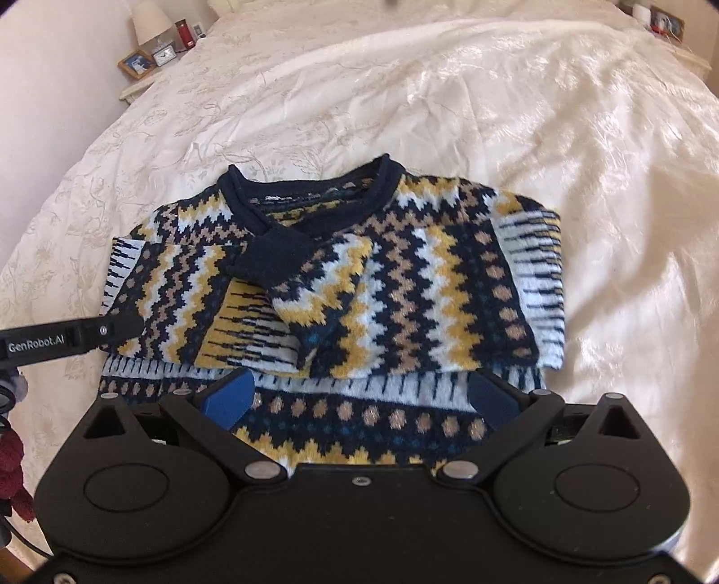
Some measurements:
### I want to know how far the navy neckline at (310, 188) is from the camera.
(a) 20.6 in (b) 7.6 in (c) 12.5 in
(c) 12.5 in

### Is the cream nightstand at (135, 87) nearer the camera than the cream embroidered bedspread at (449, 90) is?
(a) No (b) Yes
(a) No

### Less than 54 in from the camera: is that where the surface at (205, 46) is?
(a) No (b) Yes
(b) Yes

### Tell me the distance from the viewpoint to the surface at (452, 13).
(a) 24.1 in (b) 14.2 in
(a) 24.1 in

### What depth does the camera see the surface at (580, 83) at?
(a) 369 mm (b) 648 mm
(a) 369 mm

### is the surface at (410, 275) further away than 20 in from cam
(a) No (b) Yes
(a) No

